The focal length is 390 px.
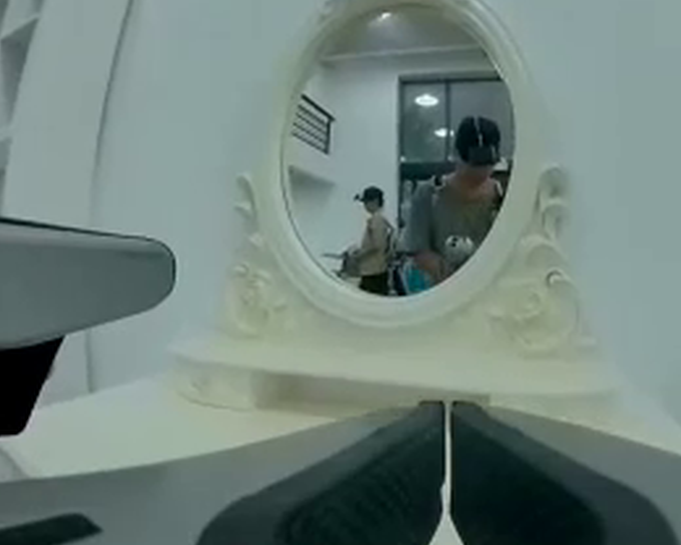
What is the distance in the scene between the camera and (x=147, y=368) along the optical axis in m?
0.95

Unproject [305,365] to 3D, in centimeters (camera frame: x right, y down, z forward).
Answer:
(-5.8, 14.7, 64.6)

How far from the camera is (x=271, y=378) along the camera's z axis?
2.281ft

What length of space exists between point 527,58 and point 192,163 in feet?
2.44

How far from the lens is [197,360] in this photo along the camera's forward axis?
70.1 centimetres

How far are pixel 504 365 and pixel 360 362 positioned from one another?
0.748 feet

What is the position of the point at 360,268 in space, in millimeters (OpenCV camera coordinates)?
(36, -7, 749)

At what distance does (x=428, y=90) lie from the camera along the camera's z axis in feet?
2.27

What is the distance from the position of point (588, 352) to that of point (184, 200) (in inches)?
34.12

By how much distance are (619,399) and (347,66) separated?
0.77 metres

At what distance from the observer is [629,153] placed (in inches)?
20.73

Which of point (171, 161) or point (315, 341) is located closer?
point (315, 341)

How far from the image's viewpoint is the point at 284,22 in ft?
2.59

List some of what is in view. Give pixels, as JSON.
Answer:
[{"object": "mirror", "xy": [404, 166]}]

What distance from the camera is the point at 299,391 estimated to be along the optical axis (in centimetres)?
67.7

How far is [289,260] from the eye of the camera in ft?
2.48

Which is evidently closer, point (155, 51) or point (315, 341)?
point (315, 341)
